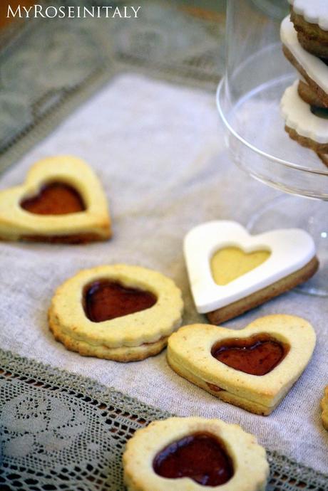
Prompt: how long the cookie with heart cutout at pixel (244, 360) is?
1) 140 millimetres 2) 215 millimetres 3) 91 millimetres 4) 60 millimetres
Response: 4

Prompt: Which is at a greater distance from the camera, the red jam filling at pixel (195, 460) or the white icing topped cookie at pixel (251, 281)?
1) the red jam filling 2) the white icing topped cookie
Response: 2

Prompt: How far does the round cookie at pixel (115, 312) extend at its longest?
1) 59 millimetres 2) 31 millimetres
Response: 1

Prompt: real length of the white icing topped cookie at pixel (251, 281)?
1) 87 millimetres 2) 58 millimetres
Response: 2

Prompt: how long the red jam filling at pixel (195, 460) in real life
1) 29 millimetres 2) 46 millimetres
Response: 1

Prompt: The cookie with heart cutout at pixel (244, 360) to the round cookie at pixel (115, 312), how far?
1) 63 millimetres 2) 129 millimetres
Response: 1

